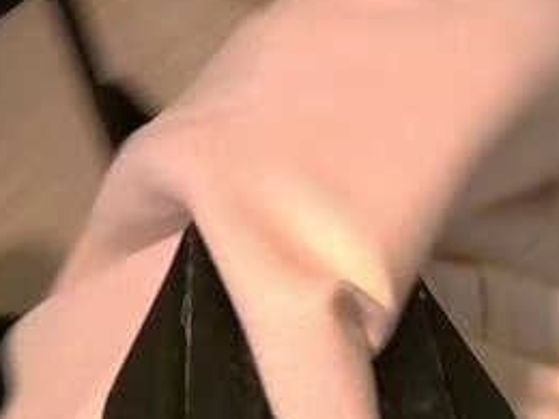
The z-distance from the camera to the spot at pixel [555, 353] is 12cm.
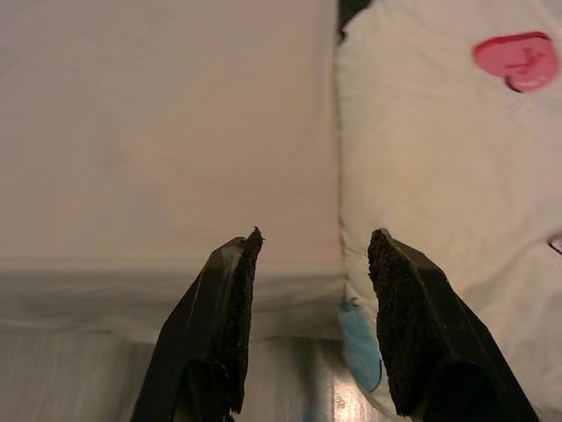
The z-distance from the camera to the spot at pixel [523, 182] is 24cm.
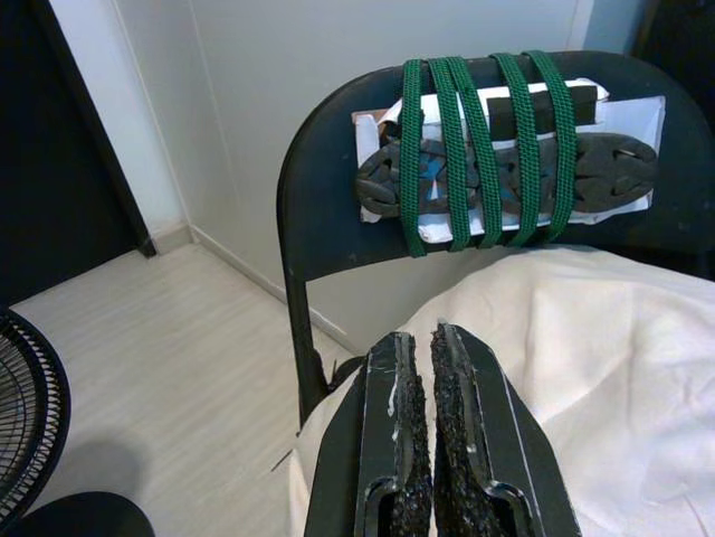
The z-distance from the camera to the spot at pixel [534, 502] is 6cm.
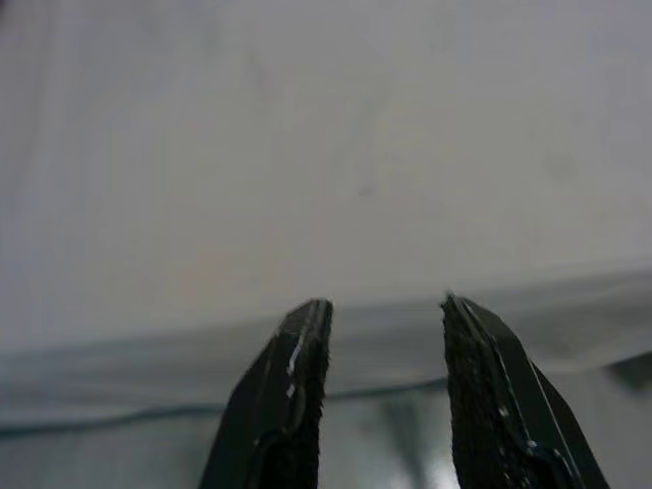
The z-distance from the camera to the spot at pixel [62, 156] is 40cm.
